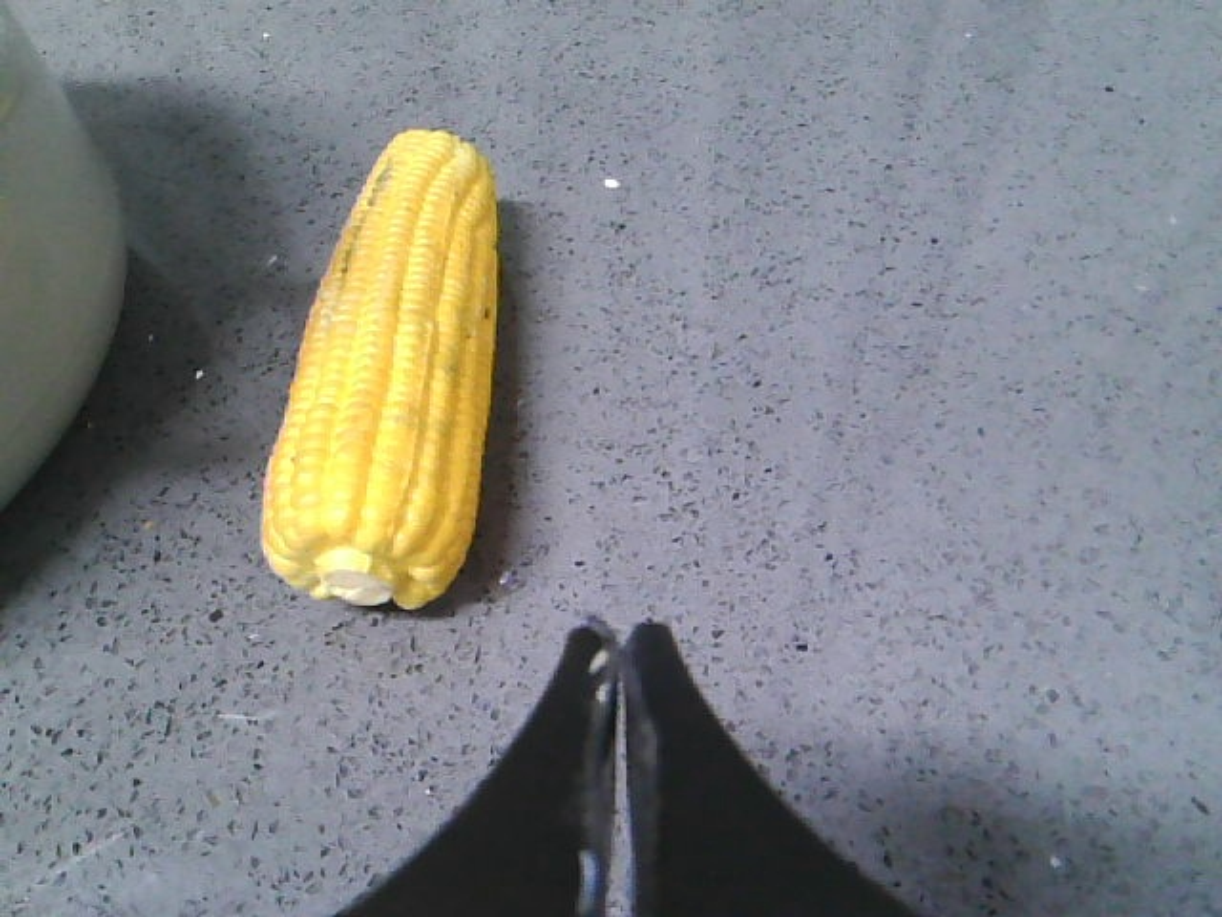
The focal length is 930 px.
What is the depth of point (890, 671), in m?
0.227
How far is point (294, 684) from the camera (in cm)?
23.2
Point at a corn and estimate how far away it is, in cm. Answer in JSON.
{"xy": [371, 488], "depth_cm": 21.0}
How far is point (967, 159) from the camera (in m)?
0.338
